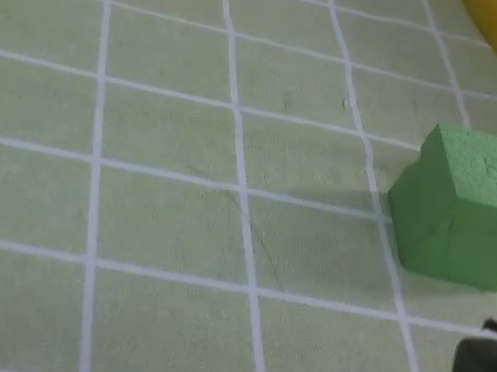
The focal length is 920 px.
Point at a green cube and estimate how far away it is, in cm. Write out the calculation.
Location: (473, 222)
Opposite edges: (455, 283), (493, 135)
Span in the image = sqrt((493 - 455)^2 + (283 - 135)^2) = 153 px
Real span ≈ 4.7 cm
Distance from the camera = focal length * real span / span in the image = 920 * 4.7 / 153 = 28.3 cm
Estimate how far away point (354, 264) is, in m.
0.281
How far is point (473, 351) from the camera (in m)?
0.110
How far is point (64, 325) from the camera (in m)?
0.233
